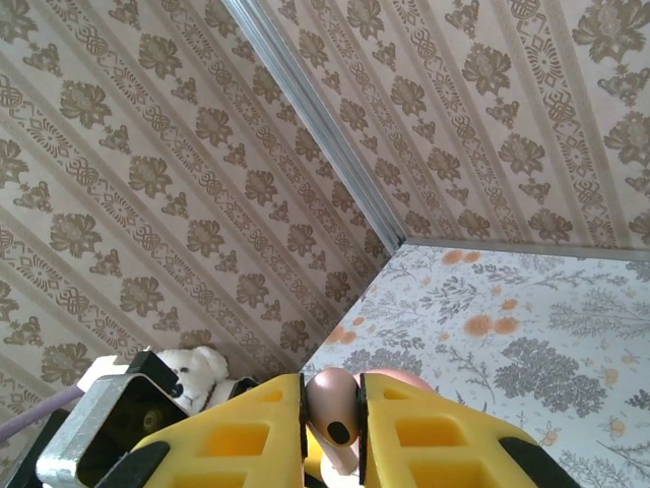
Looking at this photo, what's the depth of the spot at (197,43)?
671 mm.
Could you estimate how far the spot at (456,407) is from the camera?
73 mm.
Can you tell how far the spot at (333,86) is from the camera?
733 mm.
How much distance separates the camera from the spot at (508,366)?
508 mm.
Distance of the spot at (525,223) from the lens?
657 mm.
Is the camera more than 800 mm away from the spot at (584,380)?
No.
